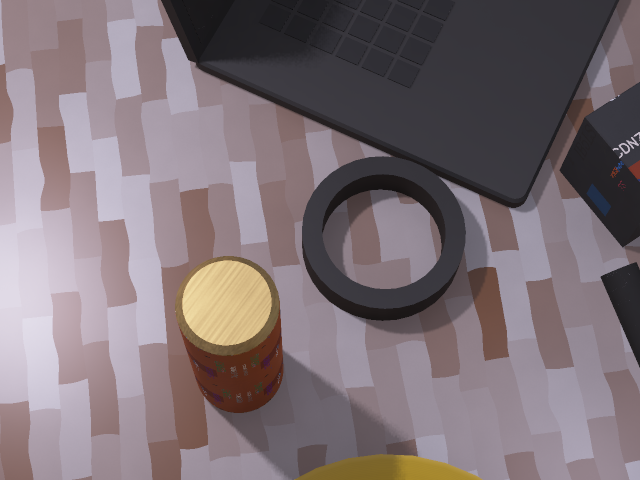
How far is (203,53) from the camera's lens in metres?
0.798

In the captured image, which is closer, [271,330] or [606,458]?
[271,330]

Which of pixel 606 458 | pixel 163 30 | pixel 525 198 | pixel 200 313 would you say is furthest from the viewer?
pixel 163 30

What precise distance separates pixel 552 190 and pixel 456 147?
68mm

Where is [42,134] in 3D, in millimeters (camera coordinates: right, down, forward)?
(-181, -69, 789)

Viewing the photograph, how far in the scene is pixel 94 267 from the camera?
756 millimetres

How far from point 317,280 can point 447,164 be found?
4.54 inches

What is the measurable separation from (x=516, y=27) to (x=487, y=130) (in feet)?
0.264

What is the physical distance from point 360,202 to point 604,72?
191 millimetres

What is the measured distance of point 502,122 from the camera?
0.783 metres

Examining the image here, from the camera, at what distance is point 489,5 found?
0.815 m

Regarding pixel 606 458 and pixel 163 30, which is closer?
pixel 606 458

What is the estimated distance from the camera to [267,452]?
28.15 inches

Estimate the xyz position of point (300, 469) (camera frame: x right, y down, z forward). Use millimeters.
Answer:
(-12, 135, 712)

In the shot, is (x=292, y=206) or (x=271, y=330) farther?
(x=292, y=206)

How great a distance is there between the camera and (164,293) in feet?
2.461

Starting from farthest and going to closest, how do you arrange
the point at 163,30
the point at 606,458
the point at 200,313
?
the point at 163,30 > the point at 606,458 > the point at 200,313

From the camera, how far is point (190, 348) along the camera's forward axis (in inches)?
24.44

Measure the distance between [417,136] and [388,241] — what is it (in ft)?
0.236

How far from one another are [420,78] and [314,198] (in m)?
0.116

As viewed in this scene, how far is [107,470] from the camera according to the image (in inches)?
27.95

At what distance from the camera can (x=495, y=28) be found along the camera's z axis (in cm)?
80.8

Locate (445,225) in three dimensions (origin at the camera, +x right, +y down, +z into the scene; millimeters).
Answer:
(77, -9, 743)
